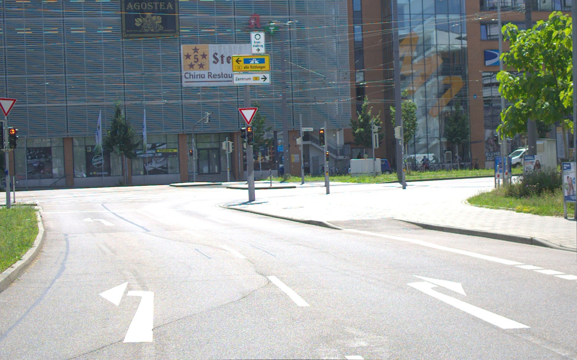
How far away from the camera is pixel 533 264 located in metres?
15.3

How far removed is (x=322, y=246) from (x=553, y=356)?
12.1 m

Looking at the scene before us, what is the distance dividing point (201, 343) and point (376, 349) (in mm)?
1563

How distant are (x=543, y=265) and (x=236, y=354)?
8102mm

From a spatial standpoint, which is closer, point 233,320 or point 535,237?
point 233,320

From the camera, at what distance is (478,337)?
29.8ft

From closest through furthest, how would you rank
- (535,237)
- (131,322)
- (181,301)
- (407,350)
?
(407,350), (131,322), (181,301), (535,237)

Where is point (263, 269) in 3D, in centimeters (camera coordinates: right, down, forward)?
(-34, 139, 1543)

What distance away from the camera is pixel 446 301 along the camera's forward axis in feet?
37.0

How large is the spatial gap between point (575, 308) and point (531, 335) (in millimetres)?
1816

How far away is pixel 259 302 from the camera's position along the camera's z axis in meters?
11.6

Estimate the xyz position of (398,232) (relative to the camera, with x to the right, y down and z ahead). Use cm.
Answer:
(260, 129, 2387)

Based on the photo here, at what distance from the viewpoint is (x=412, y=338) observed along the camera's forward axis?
905cm

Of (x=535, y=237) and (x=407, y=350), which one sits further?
(x=535, y=237)

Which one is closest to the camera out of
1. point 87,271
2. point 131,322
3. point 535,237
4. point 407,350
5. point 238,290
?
point 407,350

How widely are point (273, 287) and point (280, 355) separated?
4750 mm

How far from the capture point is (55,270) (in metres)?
15.7

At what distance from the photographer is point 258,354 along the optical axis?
841cm

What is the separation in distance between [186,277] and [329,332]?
5364 millimetres

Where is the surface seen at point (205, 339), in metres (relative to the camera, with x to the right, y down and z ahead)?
(-0.72, 1.44, 9.13)

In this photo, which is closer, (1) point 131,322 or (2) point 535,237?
(1) point 131,322

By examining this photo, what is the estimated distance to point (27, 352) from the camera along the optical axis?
8.63 m

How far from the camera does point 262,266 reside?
52.3 feet
